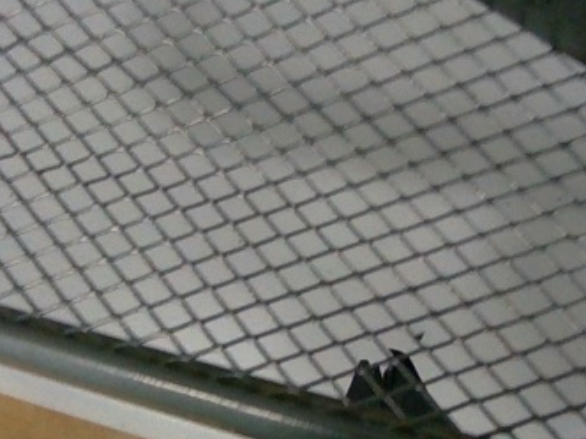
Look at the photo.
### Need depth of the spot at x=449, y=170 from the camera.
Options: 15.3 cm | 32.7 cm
15.3 cm

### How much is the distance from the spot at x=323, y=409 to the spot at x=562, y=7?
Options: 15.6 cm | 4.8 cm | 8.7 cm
4.8 cm

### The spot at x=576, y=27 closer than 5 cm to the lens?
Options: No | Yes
No

